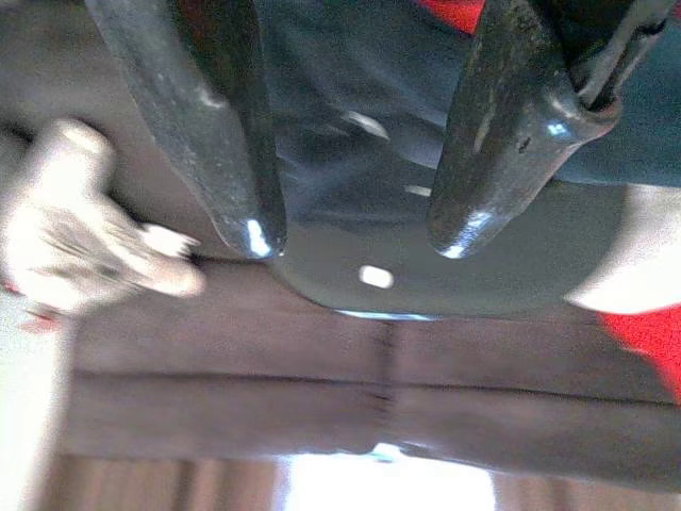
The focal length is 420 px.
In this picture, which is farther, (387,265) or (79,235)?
(79,235)

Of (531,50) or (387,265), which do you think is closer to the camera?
(531,50)

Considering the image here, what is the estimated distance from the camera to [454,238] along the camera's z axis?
0.304ft

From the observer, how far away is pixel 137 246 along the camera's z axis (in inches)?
34.57

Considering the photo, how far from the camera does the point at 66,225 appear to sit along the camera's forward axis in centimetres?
72.7

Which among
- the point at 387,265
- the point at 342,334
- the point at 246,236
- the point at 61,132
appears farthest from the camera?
the point at 342,334

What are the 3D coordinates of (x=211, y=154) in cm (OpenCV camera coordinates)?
(-1.9, -1.5, 6.2)

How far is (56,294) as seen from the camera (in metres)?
0.783

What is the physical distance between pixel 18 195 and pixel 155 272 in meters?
0.310

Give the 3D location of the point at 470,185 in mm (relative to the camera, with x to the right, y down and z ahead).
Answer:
(23, -13, 76)

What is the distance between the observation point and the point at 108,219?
0.793 m

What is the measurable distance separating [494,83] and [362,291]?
1.381 feet

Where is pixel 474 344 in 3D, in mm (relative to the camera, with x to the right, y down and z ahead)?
(320, 201, 1022)

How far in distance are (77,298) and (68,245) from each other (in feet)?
0.422

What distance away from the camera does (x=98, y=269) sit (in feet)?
2.683

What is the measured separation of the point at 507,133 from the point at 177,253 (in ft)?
3.176

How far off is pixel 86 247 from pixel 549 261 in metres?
0.758

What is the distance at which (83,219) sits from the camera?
747 mm

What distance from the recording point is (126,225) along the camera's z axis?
2.763ft

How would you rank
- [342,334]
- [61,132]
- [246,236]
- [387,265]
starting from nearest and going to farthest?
[246,236] → [387,265] → [61,132] → [342,334]

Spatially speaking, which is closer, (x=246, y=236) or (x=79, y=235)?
(x=246, y=236)

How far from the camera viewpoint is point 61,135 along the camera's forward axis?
660mm
